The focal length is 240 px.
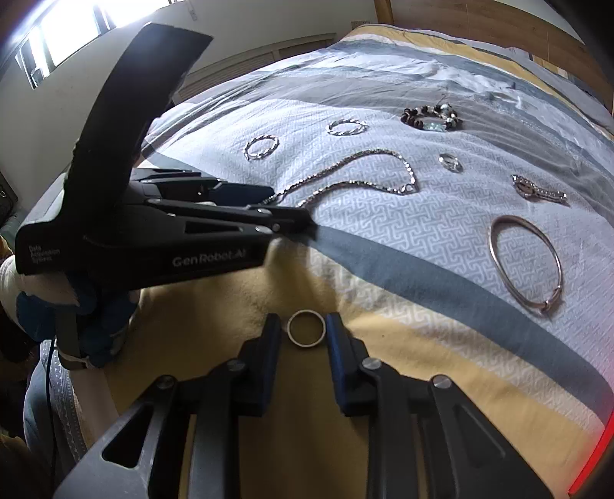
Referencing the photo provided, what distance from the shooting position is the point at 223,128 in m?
0.292

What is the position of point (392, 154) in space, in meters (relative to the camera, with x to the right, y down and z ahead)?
(0.074, -0.087, 0.173)

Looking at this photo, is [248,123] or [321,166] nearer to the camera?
[321,166]

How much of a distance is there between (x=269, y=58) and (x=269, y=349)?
1.731m

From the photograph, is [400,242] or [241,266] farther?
[400,242]

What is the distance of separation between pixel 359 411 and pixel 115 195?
0.374ft

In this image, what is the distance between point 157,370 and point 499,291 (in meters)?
0.194

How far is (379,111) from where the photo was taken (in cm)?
23.0

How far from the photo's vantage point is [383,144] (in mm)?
184

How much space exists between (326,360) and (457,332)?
0.206ft

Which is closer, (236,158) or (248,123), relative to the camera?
(236,158)

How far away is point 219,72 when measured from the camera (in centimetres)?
99.3

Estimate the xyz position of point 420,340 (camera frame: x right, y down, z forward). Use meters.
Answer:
(0.052, 0.037, 0.091)

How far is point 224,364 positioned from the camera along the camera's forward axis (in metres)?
0.072

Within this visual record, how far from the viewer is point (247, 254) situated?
0.331 feet

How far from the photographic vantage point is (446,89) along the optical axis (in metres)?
0.268

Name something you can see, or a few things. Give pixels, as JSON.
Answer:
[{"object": "window", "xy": [57, 38]}, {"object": "small silver ring", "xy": [306, 327]}, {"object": "necklace", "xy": [356, 180]}]

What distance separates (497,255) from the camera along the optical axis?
10.3 cm
